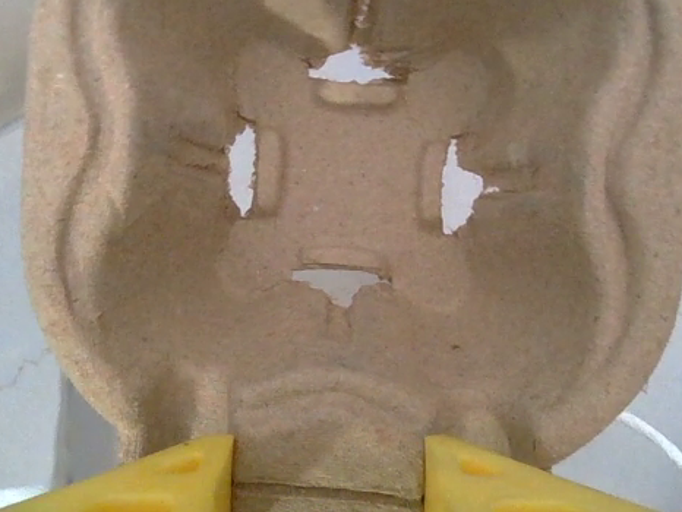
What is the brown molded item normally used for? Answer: Carrying takeaway drinks
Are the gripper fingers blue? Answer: No, the gripper fingers are yellow.
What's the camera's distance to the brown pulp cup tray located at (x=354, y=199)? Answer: approx. 0.121 m
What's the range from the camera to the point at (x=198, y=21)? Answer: approx. 0.097 m
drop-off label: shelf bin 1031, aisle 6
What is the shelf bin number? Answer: The shelf bin number is 1031.
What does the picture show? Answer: Two yellow gripper fingers at a brown molded pulp cup carrier with torn openings, seen close up over a pale surface.
